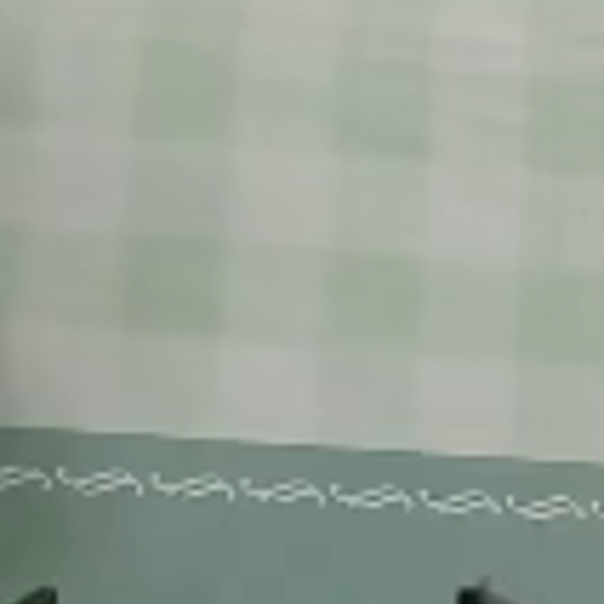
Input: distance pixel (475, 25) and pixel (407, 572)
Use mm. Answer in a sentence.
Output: Between pixel (475, 25) and pixel (407, 572), the distance is 232 millimetres.
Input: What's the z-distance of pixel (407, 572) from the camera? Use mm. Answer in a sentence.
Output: By my estimate, pixel (407, 572) is 514 millimetres from the camera.
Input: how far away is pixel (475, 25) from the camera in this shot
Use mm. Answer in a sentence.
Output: The distance from the camera to pixel (475, 25) is 564 millimetres.
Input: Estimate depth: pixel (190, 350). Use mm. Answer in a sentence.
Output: Seen from the camera, pixel (190, 350) lies at a depth of 518 millimetres.
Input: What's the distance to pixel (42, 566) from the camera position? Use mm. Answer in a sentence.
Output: The camera is separated from pixel (42, 566) by 493 millimetres.
